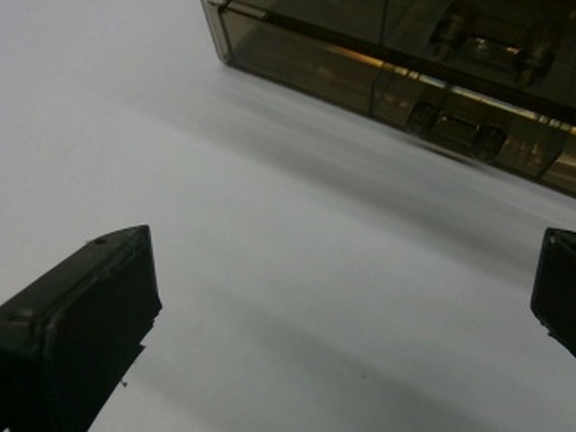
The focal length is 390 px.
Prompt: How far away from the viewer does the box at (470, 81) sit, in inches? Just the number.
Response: 5.0

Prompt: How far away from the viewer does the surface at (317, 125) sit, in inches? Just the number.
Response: 6.8

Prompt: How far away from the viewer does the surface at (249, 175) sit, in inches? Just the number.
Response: 6.5

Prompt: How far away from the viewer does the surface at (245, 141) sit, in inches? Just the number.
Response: 6.8

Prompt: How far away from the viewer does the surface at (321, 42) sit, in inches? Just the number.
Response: 5.9

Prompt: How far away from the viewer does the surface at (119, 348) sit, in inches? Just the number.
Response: 2.9

